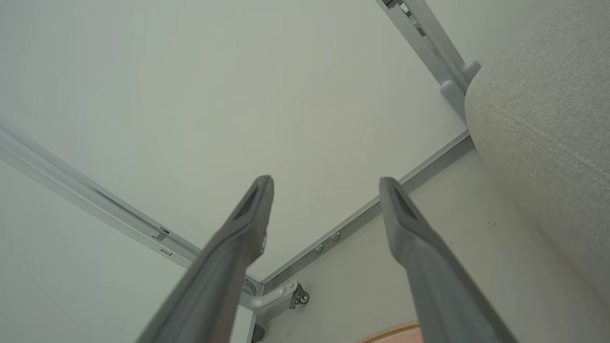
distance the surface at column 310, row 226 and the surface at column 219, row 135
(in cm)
40.7 cm
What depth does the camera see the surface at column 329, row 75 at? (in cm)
64.6 cm
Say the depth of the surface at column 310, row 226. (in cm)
88.9 cm
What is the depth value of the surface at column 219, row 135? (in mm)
743 mm
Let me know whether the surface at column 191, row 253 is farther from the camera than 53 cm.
yes
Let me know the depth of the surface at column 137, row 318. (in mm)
679 mm
